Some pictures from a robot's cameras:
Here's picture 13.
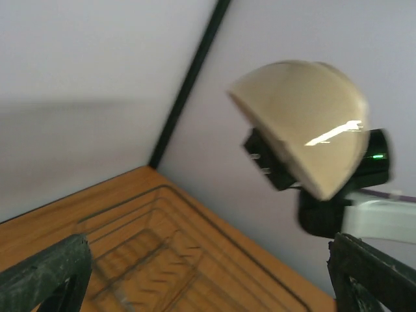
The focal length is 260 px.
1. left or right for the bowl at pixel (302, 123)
right
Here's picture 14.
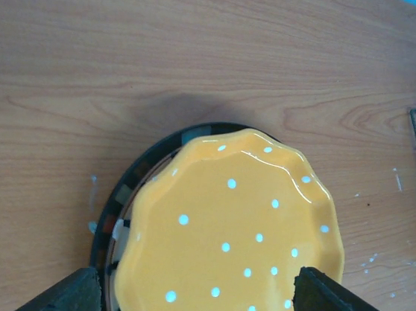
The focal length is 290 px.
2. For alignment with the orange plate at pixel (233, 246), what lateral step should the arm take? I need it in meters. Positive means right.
0.027
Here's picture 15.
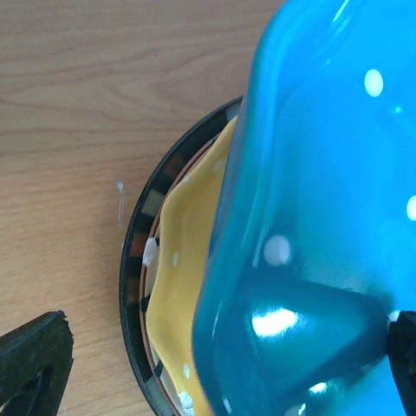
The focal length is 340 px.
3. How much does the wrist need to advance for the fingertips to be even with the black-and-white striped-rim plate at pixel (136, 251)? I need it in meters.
0.064
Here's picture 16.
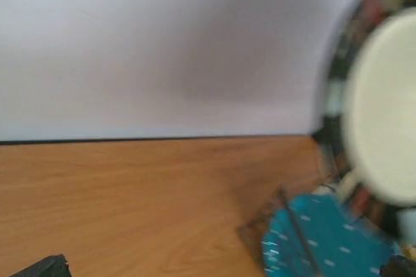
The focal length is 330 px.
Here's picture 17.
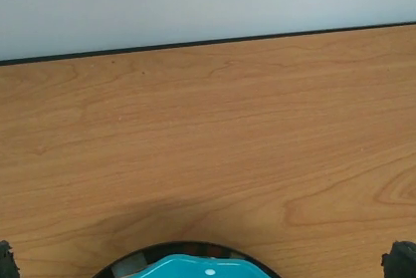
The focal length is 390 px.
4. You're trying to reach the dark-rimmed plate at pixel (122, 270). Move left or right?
left
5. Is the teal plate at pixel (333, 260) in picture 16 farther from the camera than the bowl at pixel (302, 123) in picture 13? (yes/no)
Yes
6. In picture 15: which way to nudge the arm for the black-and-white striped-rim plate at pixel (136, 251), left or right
left
